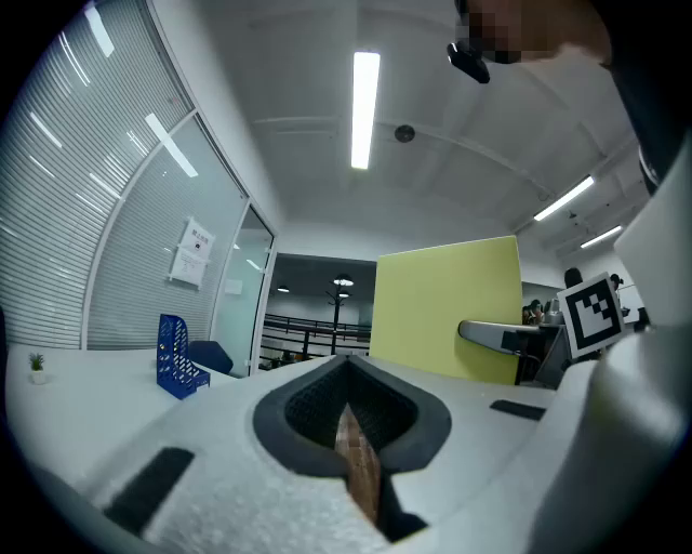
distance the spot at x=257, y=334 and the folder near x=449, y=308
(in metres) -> 2.590
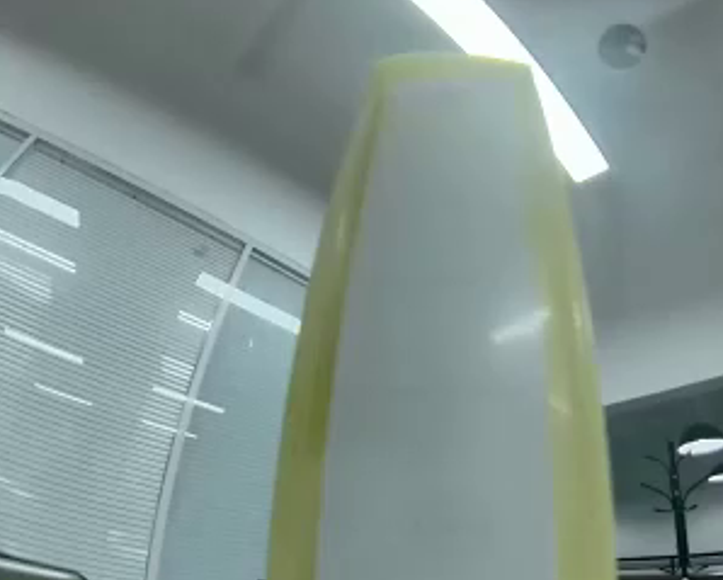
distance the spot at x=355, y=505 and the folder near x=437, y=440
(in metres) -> 0.019
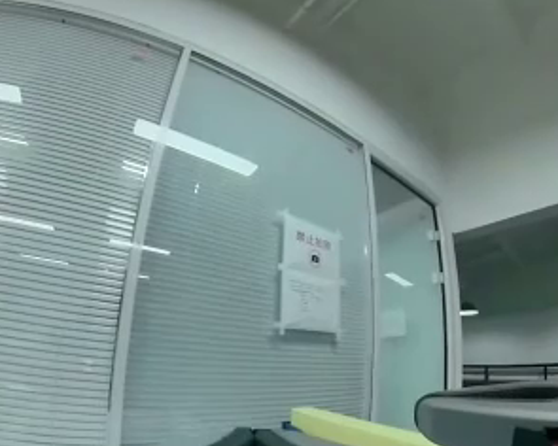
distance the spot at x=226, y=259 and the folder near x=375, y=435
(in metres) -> 0.784
